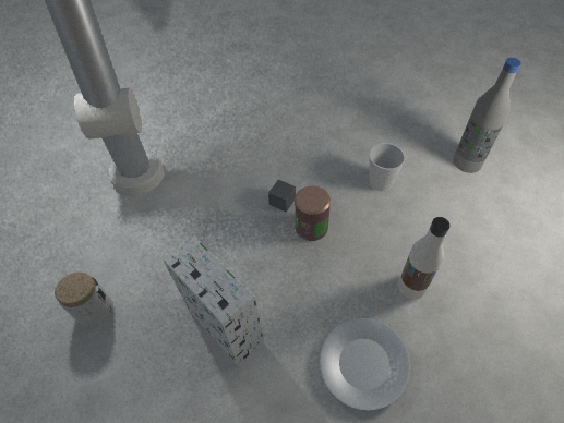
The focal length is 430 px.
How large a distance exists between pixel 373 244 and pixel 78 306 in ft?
1.907

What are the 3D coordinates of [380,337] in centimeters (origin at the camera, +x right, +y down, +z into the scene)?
(18.9, 24.1, 81.5)

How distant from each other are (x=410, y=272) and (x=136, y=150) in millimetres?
637

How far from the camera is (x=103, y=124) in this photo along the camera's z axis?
2.933 feet

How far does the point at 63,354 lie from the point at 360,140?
31.84 inches

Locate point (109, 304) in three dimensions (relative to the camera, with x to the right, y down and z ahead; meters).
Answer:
(-0.322, 0.177, 0.867)

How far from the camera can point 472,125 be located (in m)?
0.962

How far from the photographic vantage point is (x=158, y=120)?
47.23 inches

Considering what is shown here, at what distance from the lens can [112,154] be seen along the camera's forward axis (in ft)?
3.221

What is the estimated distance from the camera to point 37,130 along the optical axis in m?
1.188

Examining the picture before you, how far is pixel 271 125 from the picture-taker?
3.864 ft

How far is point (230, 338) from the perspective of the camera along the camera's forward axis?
697 millimetres

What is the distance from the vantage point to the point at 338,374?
782mm

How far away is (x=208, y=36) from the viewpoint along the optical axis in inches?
56.11

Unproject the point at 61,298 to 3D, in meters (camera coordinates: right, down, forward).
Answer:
(-0.373, 0.149, 0.794)

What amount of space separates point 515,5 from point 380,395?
1.500m
